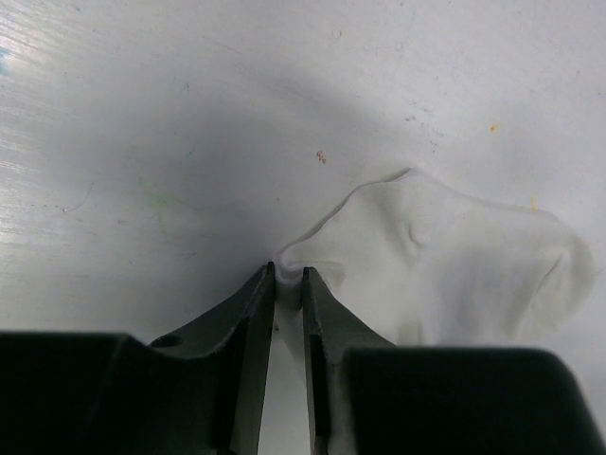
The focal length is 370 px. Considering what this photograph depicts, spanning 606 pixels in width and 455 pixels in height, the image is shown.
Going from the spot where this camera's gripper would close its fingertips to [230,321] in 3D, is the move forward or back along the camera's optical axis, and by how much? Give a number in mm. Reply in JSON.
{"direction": "back", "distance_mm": 61}

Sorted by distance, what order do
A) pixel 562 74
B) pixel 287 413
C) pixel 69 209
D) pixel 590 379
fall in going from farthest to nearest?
pixel 590 379 > pixel 562 74 > pixel 287 413 > pixel 69 209

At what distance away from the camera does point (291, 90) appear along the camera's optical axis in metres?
0.135

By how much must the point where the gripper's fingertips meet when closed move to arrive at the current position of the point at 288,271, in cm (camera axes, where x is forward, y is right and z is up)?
(0.2, 0.0, 0.1)

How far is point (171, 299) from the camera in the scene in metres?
0.135

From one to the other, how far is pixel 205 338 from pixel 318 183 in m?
0.090

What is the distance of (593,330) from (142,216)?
1.318 ft

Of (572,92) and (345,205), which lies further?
(572,92)

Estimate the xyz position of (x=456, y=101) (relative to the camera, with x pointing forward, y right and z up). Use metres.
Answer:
(0.176, 0.074, 0.061)

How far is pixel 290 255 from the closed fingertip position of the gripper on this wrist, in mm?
8

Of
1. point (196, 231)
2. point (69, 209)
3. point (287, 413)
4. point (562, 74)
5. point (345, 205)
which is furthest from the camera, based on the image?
point (562, 74)

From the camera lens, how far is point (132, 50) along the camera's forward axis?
0.354ft

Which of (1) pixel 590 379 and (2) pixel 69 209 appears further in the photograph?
(1) pixel 590 379

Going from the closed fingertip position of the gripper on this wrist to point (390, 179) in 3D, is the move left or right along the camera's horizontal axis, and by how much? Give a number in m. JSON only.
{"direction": "right", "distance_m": 0.047}

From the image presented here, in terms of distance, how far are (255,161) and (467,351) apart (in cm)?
11.3

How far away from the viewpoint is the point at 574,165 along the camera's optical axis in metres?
0.245

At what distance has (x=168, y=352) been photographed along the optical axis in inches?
2.58

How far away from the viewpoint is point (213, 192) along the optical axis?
13.2 cm

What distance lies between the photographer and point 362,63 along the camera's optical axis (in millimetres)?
146

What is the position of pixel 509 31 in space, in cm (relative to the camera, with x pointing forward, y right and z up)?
(18.0, 10.3, 9.7)

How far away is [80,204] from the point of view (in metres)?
0.113

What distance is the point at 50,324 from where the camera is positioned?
0.118 m

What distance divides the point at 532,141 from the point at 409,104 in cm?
10.2

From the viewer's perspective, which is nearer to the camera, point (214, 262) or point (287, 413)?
point (214, 262)

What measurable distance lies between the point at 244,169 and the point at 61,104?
0.058m

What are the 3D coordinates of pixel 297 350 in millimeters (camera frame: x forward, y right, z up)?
(169, -2, -55)

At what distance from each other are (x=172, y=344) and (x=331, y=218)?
9.8 centimetres
